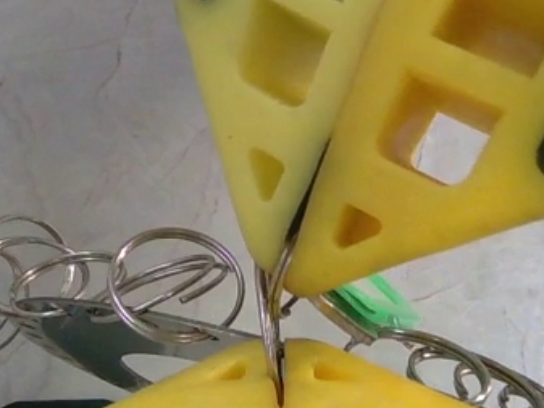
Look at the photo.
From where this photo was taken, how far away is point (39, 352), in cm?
I'd estimate 23.2 centimetres.
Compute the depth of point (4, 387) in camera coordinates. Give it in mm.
Depth: 227 millimetres.
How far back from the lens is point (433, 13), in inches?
That's 2.3 inches.
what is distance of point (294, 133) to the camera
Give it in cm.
That's 7.0 centimetres.
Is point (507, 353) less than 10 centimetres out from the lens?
no
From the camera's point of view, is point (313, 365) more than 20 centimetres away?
no
